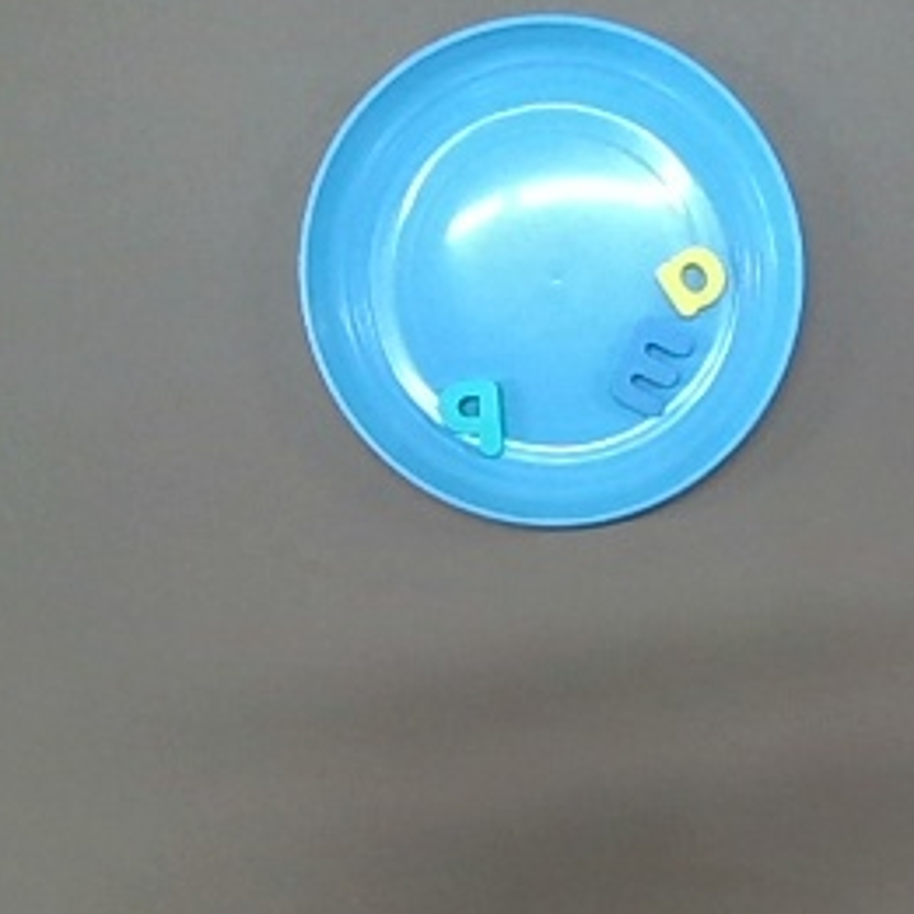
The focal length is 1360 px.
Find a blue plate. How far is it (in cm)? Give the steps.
Pixel: (551, 257)
Edges: (551, 19), (551, 523)
Size in pixels = 523 - 19 = 504 px
True size ~ 19.6 cm
Distance from the camera = focal length * true size / size in pixels = 1360 * 19.6 / 504 = 52.9 cm
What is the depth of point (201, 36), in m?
0.541
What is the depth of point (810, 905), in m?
0.592
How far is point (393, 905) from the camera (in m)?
0.592
